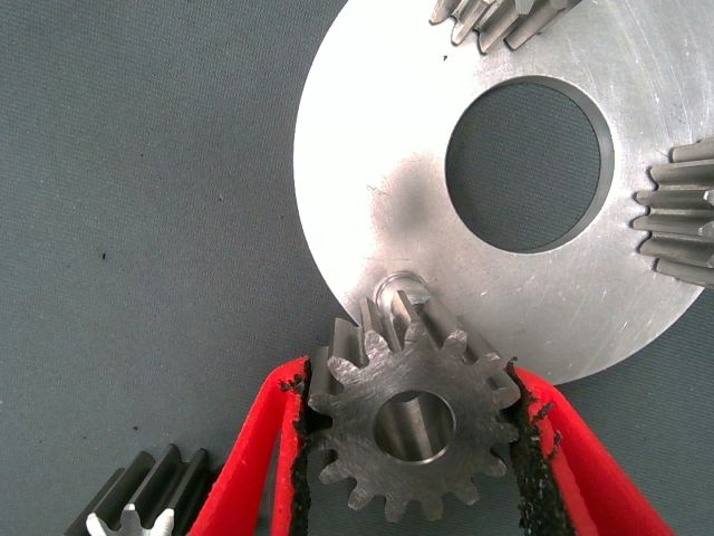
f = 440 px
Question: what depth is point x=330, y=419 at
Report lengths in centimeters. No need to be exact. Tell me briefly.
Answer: 8 centimetres or so.

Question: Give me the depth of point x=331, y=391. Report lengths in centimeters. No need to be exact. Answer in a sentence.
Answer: It's roughly 8 centimetres from the lens.

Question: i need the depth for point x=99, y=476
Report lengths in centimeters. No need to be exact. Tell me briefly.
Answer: About 15 centimetres.

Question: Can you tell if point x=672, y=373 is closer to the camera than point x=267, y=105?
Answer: No

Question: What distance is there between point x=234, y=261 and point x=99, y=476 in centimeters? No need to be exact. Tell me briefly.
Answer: roughly 9 centimetres

